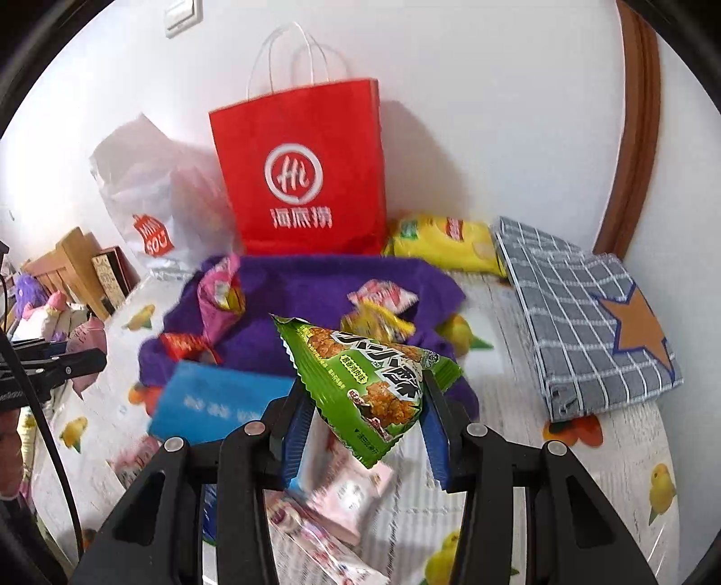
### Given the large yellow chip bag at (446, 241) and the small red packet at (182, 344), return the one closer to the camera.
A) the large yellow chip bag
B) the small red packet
B

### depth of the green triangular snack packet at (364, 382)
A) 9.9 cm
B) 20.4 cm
A

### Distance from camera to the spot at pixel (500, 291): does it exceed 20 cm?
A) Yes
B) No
A

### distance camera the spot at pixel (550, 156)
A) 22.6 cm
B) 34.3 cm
B

